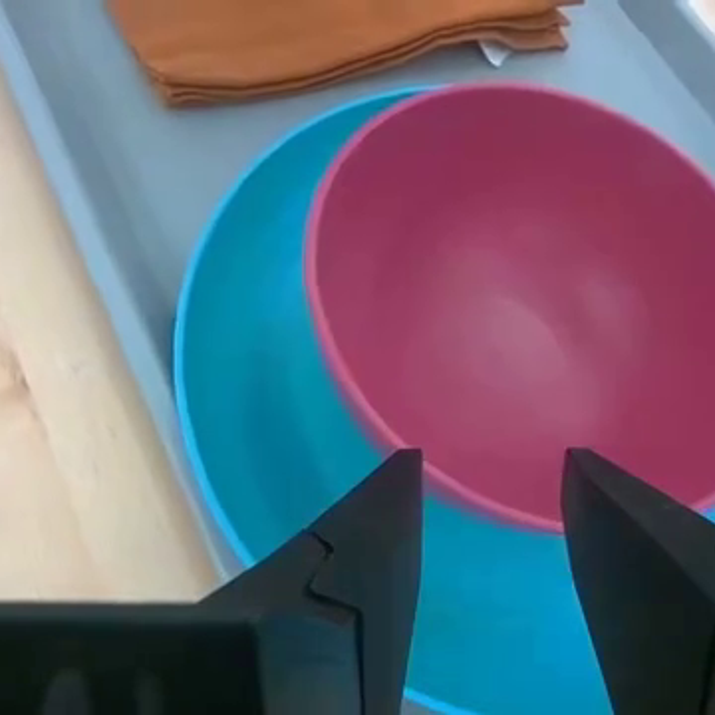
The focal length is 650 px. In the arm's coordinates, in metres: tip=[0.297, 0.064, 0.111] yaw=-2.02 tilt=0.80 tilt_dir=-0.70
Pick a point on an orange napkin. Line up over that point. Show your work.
Orange napkin: at (219, 48)
Where the gripper would land: (370, 556)
Error right in the image ~ -0.080 m
Error up in the image ~ 0.223 m
Image right, in the arm's axes = (cos(yaw), sin(yaw)) = (cos(-2.02), sin(-2.02)) = (-0.434, -0.901)
Image up, in the arm's axes = (-sin(yaw), cos(yaw)) = (0.901, -0.434)
Move = error right * image right + error up * image up = -0.080 * (-0.434, -0.901) + 0.223 * (0.901, -0.434) = (0.236, -0.025) m
Goal = tip + move = (0.297, 0.064) + (0.236, -0.025) = (0.533, 0.039) m
Length of the move = sqrt(0.236**2 + (-0.025)**2) = 0.237 m
Lined up before moving (within 0.02 m)? 0.237 >= 0.02, so no
